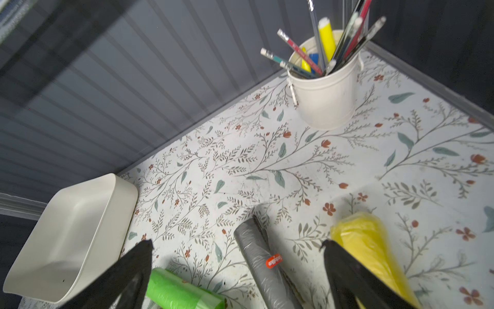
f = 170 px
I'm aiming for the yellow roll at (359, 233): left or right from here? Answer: right
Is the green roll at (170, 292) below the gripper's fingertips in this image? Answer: yes
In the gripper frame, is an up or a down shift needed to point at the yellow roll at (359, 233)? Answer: down
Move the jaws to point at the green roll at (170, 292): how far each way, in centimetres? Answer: left: 10.7 centimetres / down: 21.5 centimetres
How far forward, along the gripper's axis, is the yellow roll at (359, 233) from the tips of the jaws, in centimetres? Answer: 7.1 centimetres
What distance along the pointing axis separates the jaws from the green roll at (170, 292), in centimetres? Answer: 8.6 centimetres
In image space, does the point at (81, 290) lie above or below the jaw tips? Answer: below
